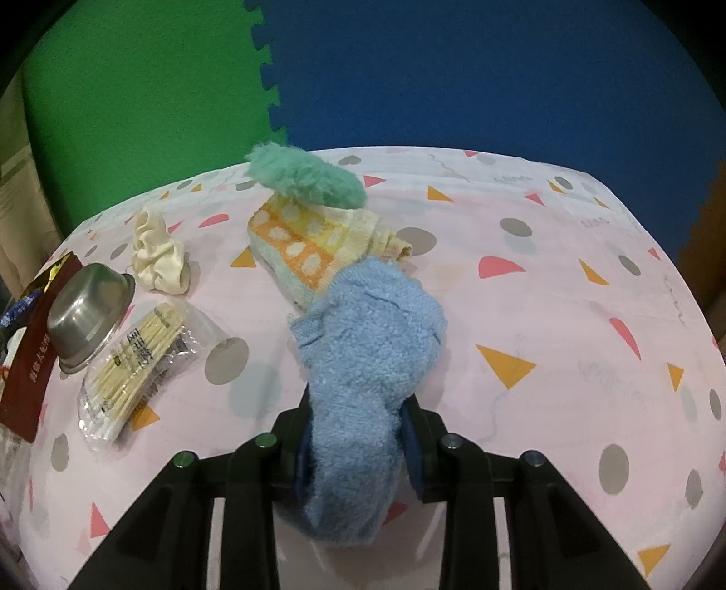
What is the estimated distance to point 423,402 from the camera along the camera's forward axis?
4.99 inches

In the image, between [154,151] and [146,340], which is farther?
[154,151]

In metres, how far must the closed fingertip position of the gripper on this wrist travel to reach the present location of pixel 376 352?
0.045

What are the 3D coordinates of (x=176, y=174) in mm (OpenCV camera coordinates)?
(-353, -268, 402)

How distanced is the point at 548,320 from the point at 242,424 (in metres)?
0.189

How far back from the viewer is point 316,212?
0.558 ft

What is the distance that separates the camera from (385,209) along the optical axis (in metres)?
0.239

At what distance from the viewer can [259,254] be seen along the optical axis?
8.38 inches

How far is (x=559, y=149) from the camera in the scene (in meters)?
0.310

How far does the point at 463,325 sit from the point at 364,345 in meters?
0.085

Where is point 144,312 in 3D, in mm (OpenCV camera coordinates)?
(-181, -1, 183)

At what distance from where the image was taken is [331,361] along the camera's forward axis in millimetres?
90

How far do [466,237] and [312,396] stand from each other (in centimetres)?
18.0

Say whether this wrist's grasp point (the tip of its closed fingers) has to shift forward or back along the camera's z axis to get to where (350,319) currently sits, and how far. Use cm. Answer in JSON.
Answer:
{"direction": "back", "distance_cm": 3.3}

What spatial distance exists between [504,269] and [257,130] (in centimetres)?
41.7

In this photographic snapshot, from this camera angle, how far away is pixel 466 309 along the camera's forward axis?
16.0cm

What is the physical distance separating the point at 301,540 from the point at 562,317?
19.5cm

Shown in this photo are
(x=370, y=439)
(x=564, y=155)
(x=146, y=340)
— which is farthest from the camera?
(x=564, y=155)

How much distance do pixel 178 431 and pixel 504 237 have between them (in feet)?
0.893

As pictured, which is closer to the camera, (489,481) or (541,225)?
(489,481)

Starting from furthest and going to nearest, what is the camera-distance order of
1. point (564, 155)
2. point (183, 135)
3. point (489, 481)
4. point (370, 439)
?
point (183, 135)
point (564, 155)
point (370, 439)
point (489, 481)

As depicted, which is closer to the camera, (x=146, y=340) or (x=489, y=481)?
(x=489, y=481)

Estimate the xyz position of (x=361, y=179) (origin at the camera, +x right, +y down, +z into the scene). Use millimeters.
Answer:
(3, -150, 287)

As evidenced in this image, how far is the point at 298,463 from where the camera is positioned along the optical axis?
0.225ft

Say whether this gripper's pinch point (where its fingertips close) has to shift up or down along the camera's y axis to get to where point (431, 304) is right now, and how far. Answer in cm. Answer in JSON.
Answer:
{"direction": "up", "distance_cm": 4.0}

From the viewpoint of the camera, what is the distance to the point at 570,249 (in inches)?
7.62

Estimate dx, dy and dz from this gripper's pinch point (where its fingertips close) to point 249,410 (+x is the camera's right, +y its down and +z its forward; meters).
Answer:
(-0.057, 0.013, 0.000)
